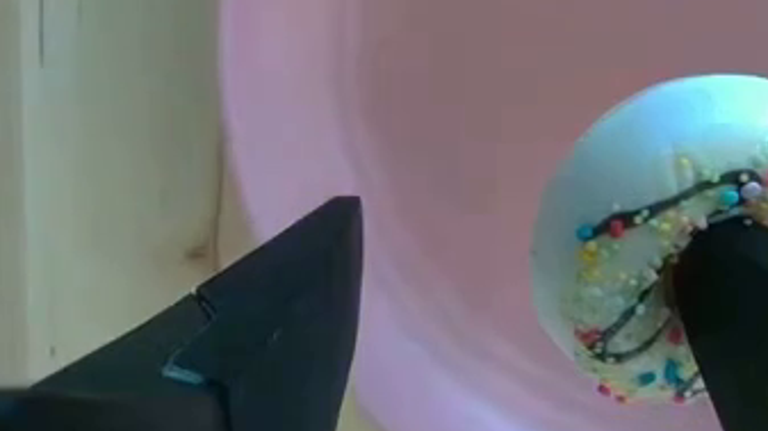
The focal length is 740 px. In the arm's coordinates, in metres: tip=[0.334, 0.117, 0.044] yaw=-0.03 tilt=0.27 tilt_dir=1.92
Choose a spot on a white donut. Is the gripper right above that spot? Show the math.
White donut: pixel (721, 147)
Going straight down, the gripper lands at: (531, 240)
Gap right in the image ≈ 0.024 m
Gap up in the image ≈ 0.016 m
Image right, in the arm's axes = (cos(yaw), sin(yaw)) = (cos(-0.03), sin(-0.03)) = (1.000, -0.030)
Image up, in the arm's axes = (-sin(yaw), cos(yaw)) = (0.030, 1.000)
Move = gap right * image right + gap up * image up = 0.024 * (1.000, -0.030) + 0.016 * (0.030, 1.000) = (0.024, 0.015) m
Target = tip + move = (0.334, 0.117) + (0.024, 0.015) = (0.358, 0.132) m
Length of the move = sqrt(0.024^2 + 0.015^2) = 0.028 m
Lined up (within 0.02 m)? 0.028 >= 0.02, so no
